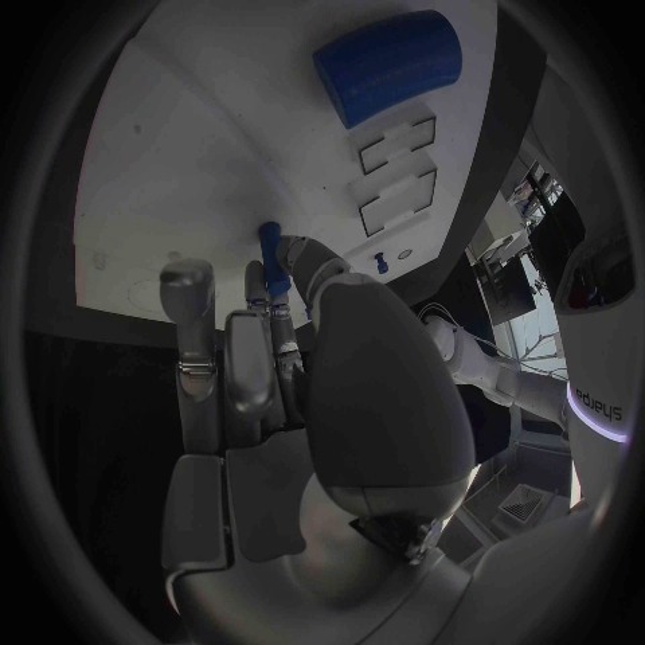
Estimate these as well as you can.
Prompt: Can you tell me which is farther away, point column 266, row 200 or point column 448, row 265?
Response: point column 448, row 265

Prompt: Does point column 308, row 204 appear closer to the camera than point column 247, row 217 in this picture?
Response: no

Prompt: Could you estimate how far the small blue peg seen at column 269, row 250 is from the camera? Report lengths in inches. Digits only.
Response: 4.5

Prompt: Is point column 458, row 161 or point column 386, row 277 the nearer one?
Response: point column 458, row 161

